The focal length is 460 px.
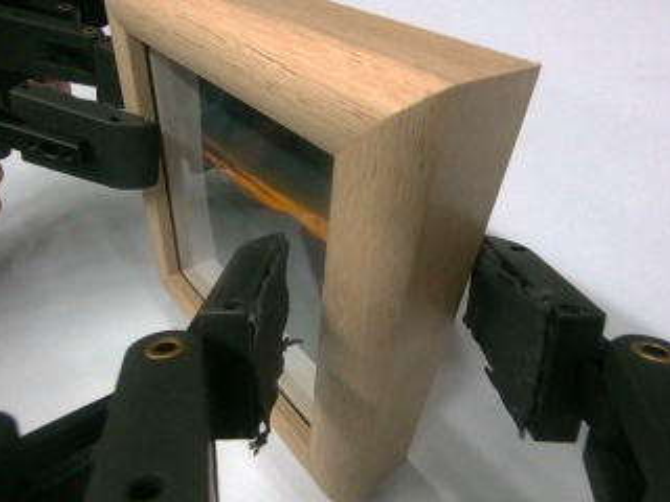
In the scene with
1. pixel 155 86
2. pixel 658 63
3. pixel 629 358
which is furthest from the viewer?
pixel 658 63

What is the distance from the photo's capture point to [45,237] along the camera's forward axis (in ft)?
0.804

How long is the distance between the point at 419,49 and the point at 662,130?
19.3 cm

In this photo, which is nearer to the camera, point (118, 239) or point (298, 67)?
point (298, 67)

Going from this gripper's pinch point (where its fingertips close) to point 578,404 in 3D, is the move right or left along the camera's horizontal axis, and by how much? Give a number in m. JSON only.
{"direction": "right", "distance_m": 0.029}

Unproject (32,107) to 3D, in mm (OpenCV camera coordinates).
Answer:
(-84, -40, 125)

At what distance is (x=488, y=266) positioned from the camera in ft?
0.279

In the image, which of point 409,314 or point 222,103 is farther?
point 222,103

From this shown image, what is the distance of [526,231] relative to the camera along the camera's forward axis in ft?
0.601

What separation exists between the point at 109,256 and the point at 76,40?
102 millimetres

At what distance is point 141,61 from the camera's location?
0.116m

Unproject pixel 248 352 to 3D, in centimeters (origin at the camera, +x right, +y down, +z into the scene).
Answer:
(-1.3, 1.5, 6.8)

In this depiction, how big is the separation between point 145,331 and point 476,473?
139 mm

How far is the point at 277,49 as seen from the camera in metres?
0.068

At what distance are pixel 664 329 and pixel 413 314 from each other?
0.398 feet

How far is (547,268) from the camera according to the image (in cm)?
8.1

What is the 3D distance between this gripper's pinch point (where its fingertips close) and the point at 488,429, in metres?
0.069

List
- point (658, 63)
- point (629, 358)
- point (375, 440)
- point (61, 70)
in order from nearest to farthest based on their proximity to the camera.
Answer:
point (629, 358) → point (375, 440) → point (61, 70) → point (658, 63)

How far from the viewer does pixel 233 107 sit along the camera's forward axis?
0.313ft

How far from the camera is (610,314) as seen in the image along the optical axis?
0.155 metres

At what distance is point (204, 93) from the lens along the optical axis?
0.335 ft

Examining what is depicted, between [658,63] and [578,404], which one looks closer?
[578,404]

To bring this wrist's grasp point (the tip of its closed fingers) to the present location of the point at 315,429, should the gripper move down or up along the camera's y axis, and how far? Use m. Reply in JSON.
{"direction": "down", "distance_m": 0.032}

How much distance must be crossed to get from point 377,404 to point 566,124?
18.9 cm

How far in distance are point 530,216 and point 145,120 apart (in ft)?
0.487

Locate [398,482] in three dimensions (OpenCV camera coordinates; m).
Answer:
(0.019, 0.070, 0.137)

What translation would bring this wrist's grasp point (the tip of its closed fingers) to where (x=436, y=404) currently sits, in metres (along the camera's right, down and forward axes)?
(0.025, 0.044, 0.036)
